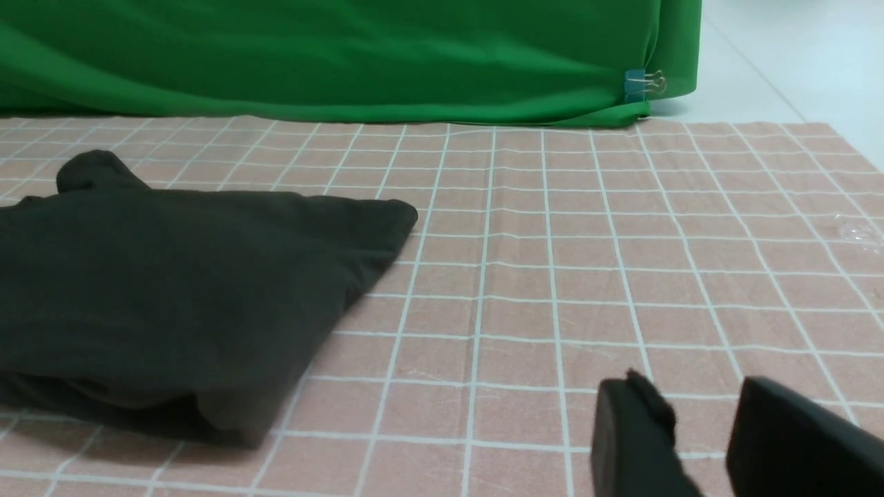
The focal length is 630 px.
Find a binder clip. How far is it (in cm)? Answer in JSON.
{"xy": [643, 83], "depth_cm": 64.1}
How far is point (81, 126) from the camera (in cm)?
68.4
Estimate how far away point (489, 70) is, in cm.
65.7
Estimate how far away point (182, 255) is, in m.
0.38
